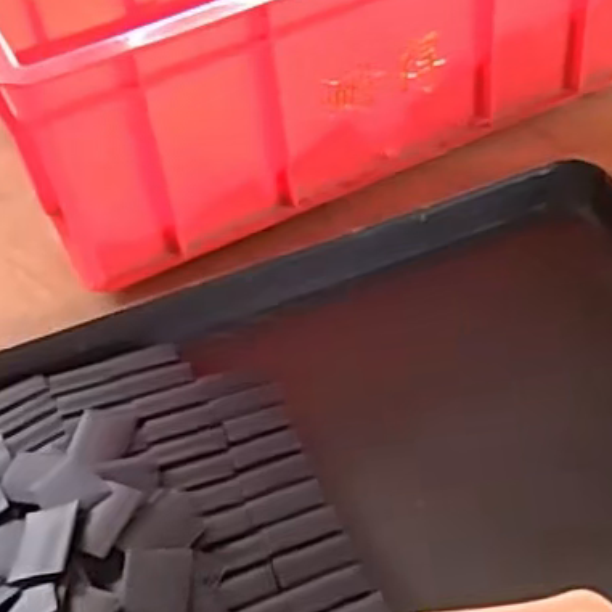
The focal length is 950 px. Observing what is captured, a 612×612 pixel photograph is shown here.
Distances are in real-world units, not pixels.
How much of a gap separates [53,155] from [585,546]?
1.004ft

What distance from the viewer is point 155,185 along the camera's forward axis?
50.0 cm

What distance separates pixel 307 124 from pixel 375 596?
0.839ft

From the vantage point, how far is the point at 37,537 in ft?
1.336

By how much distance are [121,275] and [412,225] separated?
163 millimetres

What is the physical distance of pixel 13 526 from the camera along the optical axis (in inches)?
16.40

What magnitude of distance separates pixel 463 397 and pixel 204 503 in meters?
0.146

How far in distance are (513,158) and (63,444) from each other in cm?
31.6

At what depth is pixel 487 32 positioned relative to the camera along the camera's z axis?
0.539m

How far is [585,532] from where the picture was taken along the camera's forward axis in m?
0.423

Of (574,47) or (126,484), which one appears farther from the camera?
(574,47)

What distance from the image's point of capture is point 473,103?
572 mm

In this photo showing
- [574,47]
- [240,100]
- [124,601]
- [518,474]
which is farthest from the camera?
[574,47]

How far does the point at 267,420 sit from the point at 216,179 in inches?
5.64

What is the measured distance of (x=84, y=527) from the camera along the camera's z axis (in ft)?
1.317

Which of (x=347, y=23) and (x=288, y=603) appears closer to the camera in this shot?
(x=288, y=603)

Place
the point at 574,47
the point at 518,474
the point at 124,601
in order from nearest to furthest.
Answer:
the point at 124,601
the point at 518,474
the point at 574,47

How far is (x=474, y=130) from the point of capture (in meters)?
0.585

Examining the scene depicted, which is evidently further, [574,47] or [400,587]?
[574,47]

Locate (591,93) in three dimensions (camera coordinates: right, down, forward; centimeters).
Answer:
(18.7, -13.9, 60.7)

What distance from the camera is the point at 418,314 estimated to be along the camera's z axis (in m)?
0.516

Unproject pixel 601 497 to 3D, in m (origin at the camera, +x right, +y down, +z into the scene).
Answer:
(0.134, 0.086, 0.430)

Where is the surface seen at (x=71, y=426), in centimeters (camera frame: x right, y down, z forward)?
(-11.0, 5.6, 45.8)
